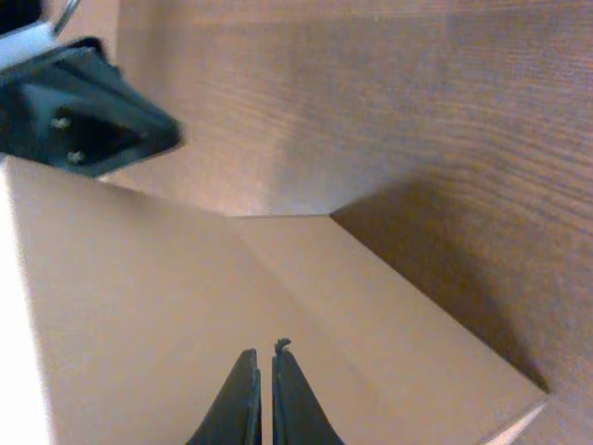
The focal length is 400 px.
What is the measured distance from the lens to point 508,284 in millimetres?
228

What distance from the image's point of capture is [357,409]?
0.503 ft

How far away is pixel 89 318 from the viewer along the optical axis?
0.431 feet

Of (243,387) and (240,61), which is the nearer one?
(243,387)

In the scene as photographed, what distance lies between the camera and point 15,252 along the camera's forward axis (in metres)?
0.140

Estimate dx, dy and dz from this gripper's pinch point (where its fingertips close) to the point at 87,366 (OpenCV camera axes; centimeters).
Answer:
(-5.6, 0.9, 2.1)

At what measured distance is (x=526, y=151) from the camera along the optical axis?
0.720ft

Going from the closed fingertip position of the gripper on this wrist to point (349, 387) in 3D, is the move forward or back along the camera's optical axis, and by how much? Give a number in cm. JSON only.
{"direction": "forward", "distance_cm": 6.8}

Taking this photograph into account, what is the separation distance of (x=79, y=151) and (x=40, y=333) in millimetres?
139

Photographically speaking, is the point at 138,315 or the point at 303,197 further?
the point at 303,197

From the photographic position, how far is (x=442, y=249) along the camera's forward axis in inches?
10.15

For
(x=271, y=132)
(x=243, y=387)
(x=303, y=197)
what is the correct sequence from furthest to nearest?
(x=271, y=132)
(x=303, y=197)
(x=243, y=387)

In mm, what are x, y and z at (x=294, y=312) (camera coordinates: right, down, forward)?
(-1, 43, 195)

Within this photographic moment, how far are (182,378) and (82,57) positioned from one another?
0.189m

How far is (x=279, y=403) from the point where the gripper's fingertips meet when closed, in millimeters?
27

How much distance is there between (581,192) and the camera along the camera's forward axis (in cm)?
20.1

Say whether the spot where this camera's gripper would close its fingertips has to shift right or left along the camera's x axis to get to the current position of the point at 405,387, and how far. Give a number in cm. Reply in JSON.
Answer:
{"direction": "right", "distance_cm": 5.5}

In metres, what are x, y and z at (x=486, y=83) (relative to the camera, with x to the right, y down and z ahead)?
(0.107, -0.079, 0.234)

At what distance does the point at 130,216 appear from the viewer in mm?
202

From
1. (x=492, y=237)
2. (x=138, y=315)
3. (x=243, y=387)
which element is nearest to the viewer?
(x=243, y=387)

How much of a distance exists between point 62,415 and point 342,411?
3.68 inches

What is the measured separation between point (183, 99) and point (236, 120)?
16.0 centimetres

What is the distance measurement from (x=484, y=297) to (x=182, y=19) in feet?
1.774

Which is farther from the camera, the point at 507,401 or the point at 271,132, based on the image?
the point at 271,132

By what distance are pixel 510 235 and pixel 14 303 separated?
0.771 feet

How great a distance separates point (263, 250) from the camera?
242mm

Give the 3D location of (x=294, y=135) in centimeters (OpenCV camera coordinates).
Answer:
(-0.2, -8.0, 37.0)
